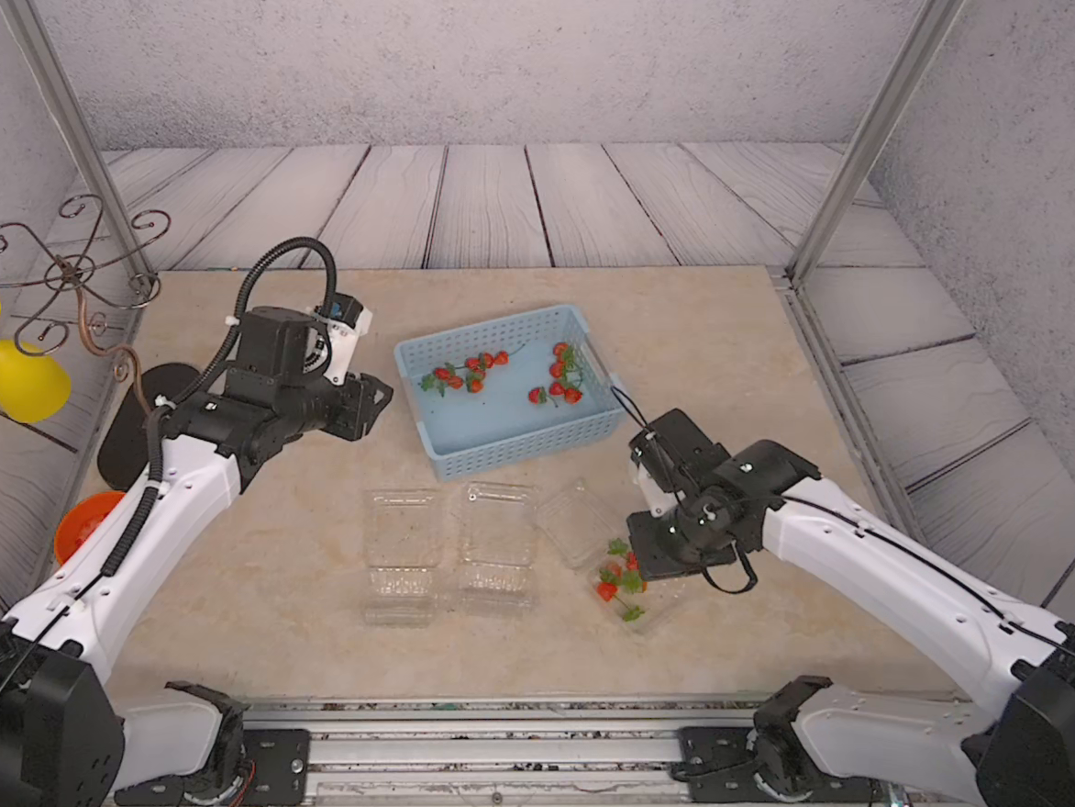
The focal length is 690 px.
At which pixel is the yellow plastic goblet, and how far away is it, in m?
(23, 382), 0.789 m
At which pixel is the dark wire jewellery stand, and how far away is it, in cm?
(75, 267), 80.2 cm
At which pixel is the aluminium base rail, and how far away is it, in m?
(438, 750), 0.760 m
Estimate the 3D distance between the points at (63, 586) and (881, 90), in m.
1.157
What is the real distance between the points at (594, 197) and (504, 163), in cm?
16.9
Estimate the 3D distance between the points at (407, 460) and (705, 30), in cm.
72.2
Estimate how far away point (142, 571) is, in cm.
46.5
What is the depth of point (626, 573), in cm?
87.3
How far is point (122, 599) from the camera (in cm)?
44.7
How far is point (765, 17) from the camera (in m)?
0.930
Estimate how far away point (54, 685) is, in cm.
39.2
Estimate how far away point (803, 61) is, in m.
0.975
